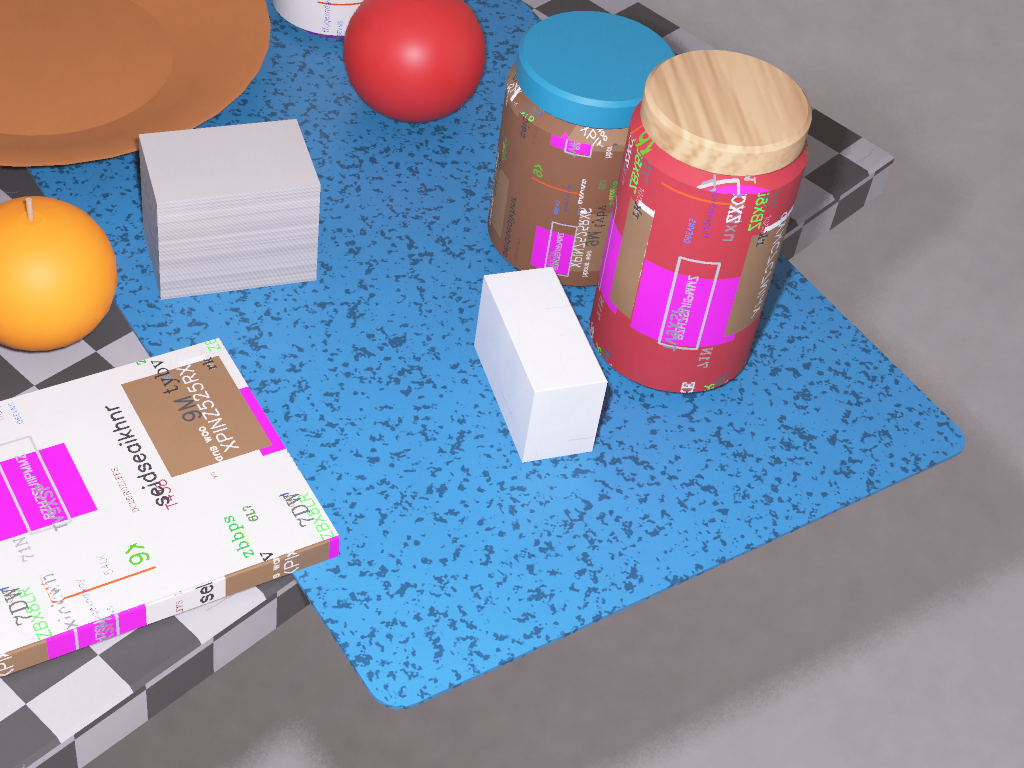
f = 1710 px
* **farther target (the point at (577,280), the jar located at (699,219)):** The point at (577,280).
* **farther target (the point at (15,548), the point at (582,264)):** The point at (582,264).
* **farther target (the point at (226,264), the point at (67,606)):** The point at (226,264).
* **farther target (the block located at (229,207), the point at (958,214)):** The point at (958,214).
* **dist the point at (958,214) to the block located at (229,207):** 156 centimeters.
* **Euclidean distance the jar located at (699,219) to the point at (582,264):** 11 centimeters.
* **the point at (904,630) range from camera:** 167 centimeters.
